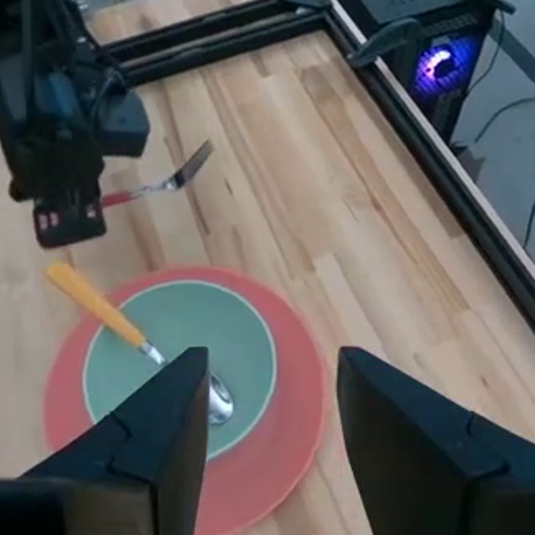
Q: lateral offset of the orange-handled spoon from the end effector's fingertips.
5.5 inches to the left, roughly.
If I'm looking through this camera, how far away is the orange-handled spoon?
Its depth is about 16.4 inches.
